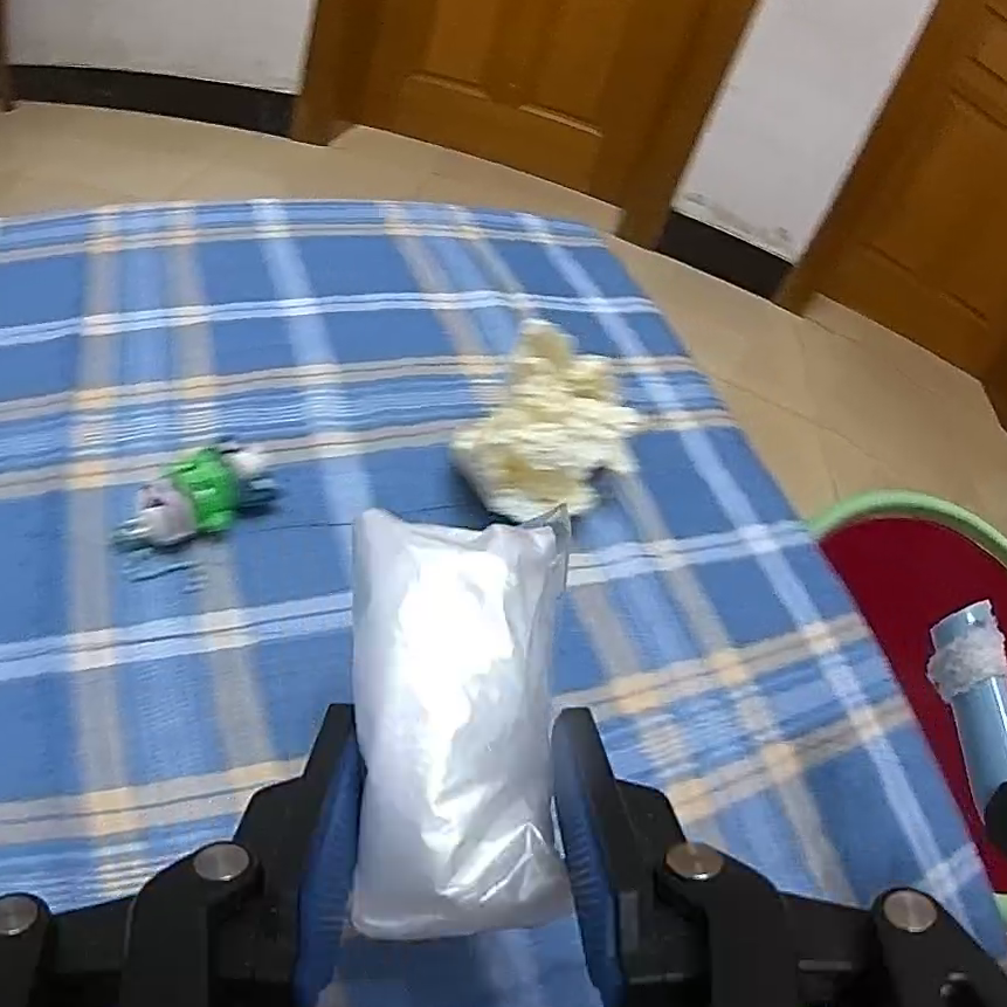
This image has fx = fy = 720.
- Width of the white plastic bag please.
- about 0.031 m
- Is the white plastic bag or is the light blue tube the farther one from the camera?
- the light blue tube
- Next, the distance between the light blue tube at pixel (987,716) and the white plastic bag at pixel (454,609).
- about 0.136 m
